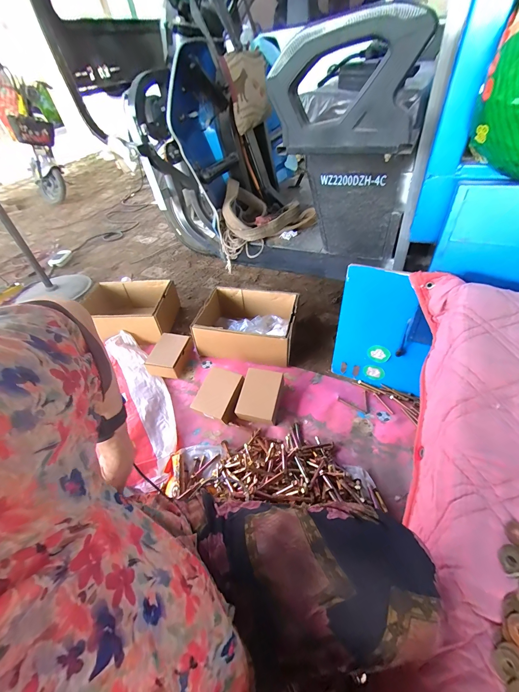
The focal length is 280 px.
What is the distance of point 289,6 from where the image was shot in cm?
188.9

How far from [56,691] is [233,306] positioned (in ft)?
3.97

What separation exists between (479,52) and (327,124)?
10.87 inches

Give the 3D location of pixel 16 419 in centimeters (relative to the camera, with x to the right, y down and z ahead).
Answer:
(-12.9, 3.9, 14.8)

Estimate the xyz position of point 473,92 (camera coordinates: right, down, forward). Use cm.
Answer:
(38.1, -45.2, 49.8)

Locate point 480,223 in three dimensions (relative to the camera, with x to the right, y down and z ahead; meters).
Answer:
(0.453, -0.251, 0.574)

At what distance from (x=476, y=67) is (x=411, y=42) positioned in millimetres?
119

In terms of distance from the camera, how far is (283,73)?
0.59 m

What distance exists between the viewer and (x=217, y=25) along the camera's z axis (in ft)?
3.45

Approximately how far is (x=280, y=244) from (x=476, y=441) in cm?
97.4

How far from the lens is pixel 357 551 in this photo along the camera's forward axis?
0.906 ft

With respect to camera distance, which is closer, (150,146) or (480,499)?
(480,499)

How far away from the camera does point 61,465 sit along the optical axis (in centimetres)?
19.4

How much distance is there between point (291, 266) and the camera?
118.5cm

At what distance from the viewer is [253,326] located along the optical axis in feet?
3.99

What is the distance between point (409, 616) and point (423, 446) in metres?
0.28

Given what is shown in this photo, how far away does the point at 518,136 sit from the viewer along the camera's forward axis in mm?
447

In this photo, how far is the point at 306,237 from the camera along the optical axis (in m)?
1.14

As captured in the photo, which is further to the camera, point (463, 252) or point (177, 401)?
point (177, 401)

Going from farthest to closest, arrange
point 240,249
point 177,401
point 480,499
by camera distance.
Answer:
point 240,249
point 177,401
point 480,499

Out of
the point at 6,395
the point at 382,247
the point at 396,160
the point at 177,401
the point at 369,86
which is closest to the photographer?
the point at 6,395

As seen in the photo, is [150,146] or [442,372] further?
[150,146]

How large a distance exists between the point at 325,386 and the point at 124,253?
70.40 inches
